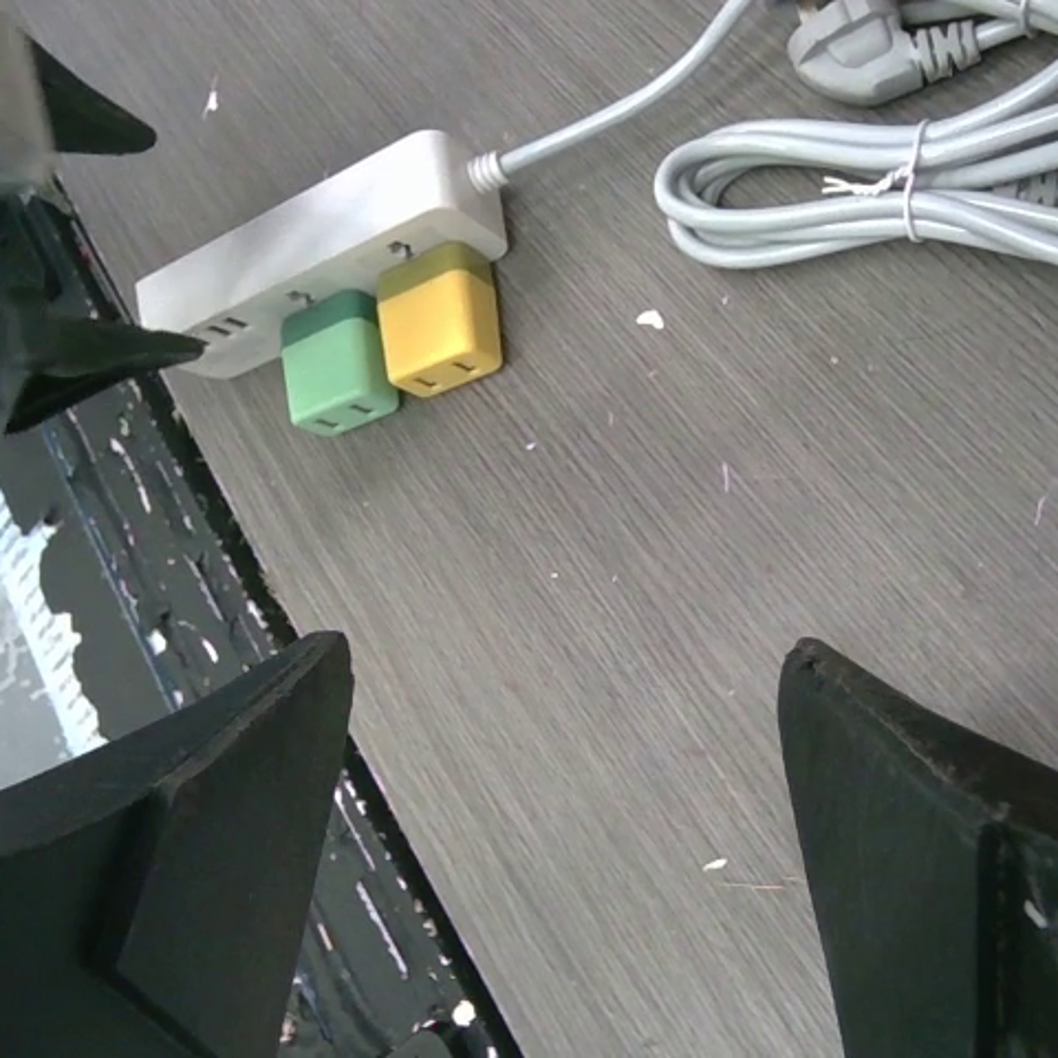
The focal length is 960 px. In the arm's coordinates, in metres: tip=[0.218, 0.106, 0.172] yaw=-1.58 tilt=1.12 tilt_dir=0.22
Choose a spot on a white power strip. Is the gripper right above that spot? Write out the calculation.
White power strip: pixel (404, 203)
Where the gripper would land: (792, 692)
Error right in the image: about -0.118 m
Error up in the image: about 0.168 m
Image right, in the arm's axes = (cos(yaw), sin(yaw)) = (cos(-1.58), sin(-1.58)) = (-0.009, -1.000)
Image up, in the arm's axes = (-sin(yaw), cos(yaw)) = (1.000, -0.009)
Move = error right * image right + error up * image up = -0.118 * (-0.009, -1.000) + 0.168 * (1.000, -0.009) = (0.169, 0.116) m
New position = tip + move = (0.218, 0.106) + (0.169, 0.116) = (0.387, 0.222) m
Distance to move = sqrt(0.169^2 + 0.116^2) = 0.205 m
Lined up (within 0.02 m)? 0.205 >= 0.02, so no
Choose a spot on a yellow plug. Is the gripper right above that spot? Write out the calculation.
Yellow plug: pixel (441, 347)
Where the gripper would land: (792, 692)
Error right in the image: about -0.116 m
Error up in the image: about 0.124 m
Image right, in the arm's axes = (cos(yaw), sin(yaw)) = (cos(-1.58), sin(-1.58)) = (-0.009, -1.000)
Image up, in the arm's axes = (-sin(yaw), cos(yaw)) = (1.000, -0.009)
Move = error right * image right + error up * image up = -0.116 * (-0.009, -1.000) + 0.124 * (1.000, -0.009) = (0.125, 0.115) m
New position = tip + move = (0.218, 0.106) + (0.125, 0.115) = (0.343, 0.221) m
Distance to move = sqrt(0.125^2 + 0.115^2) = 0.170 m
Lined up (within 0.02 m)? 0.170 >= 0.02, so no
